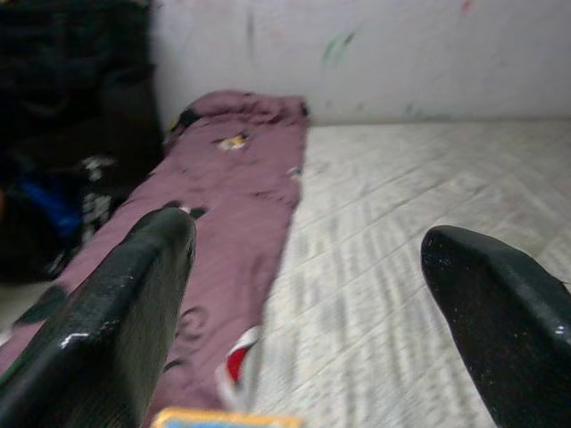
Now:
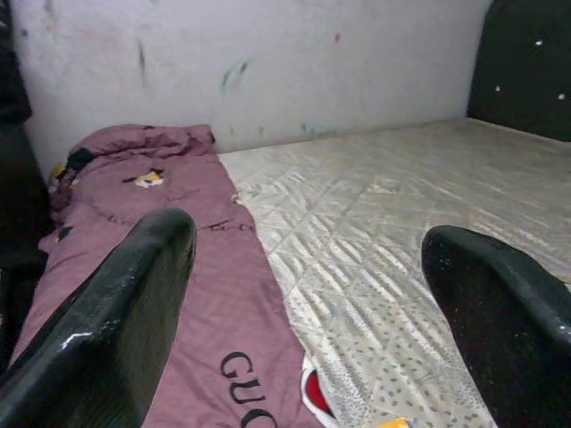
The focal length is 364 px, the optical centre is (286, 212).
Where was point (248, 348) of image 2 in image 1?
[210, 307]
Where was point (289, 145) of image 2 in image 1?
[387, 126]
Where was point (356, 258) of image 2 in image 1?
[376, 255]
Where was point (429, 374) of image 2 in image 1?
[367, 393]
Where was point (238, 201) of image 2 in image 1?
[295, 176]
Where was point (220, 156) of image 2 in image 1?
[312, 129]
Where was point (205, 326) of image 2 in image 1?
[193, 279]
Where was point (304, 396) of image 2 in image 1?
[223, 362]
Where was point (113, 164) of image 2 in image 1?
[213, 125]
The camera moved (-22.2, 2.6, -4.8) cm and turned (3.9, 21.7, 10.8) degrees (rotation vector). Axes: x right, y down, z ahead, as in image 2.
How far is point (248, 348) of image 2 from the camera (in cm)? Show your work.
Match in image 1: (210, 307)
Lens distortion: small
Corrected for the turn = (210, 307) rotated by (-3.9, -21.7, -10.8) degrees = (69, 382)
Shift in x = 69 - 248 = -179 px
Pixels from centre = 69 - 286 = -217 px
Depth = (focal length * move right - pixels from centre * move ahead) / shift = (364 * (-22.2) - (-217) * (-4.8)) / (-179) = (-8080.8 - 1041.6) / (-179) = -9122.4 / (-179) = 51.0 cm
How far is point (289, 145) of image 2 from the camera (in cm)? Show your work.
Match in image 1: (387, 126)
Lens distortion: small
Corrected for the turn = (387, 126) rotated by (-3.9, -21.7, -10.8) degrees = (232, 150)
Shift in x = 232 - 289 = -57 px
Pixels from centre = 232 - 286 = -54 px
Depth = (focal length * move right - pixels from centre * move ahead) / shift = (364 * (-22.2) - (-54) * (-4.8)) / (-57) = (-8080.8 - 259.2) / (-57) = -8340 / (-57) = 146.3 cm
